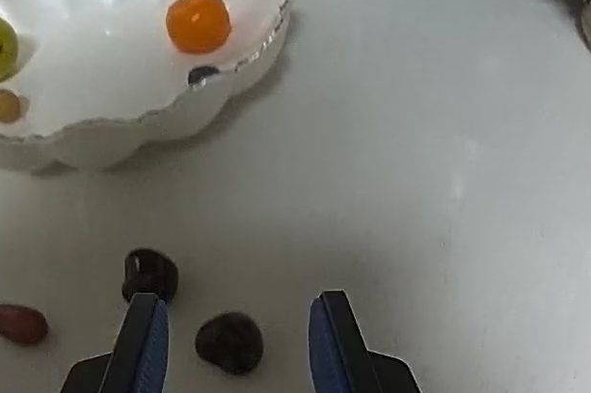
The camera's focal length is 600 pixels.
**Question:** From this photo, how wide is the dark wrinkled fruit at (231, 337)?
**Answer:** 2.9 centimetres

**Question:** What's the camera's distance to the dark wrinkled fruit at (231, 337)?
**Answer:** 24.1 centimetres

